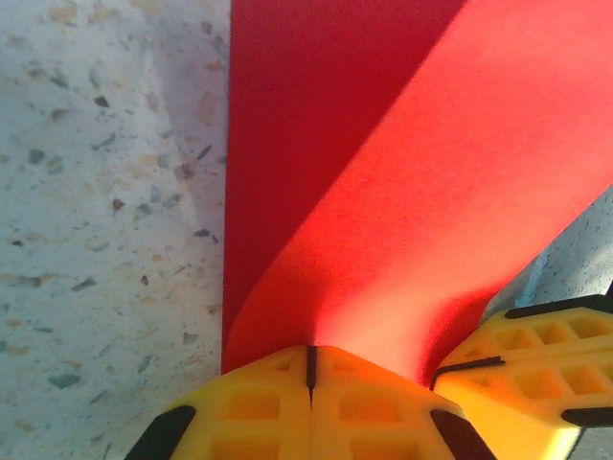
Okay, the spot at <296, 74> versus the spot at <488, 331>: which one's closer to the camera? spot at <296, 74>
Tell me the distance between the spot at <393, 200> and the spot at <537, 147>. (Unit: m) 0.042
How far apart are the spot at <296, 74> and the spot at <118, 410> in real space, point to point? (Unit: m) 0.070
The spot at <537, 147> vs the spot at <118, 410>: is the first one farther from the camera? Return a boolean. True
How far from the spot at <488, 331> is the spot at <186, 246>? (Unit: m) 0.115
The spot at <226, 327> is how far from the camera? (Unit: m) 0.077
What depth does the camera see the spot at <186, 246> at? (Unit: m) 0.068
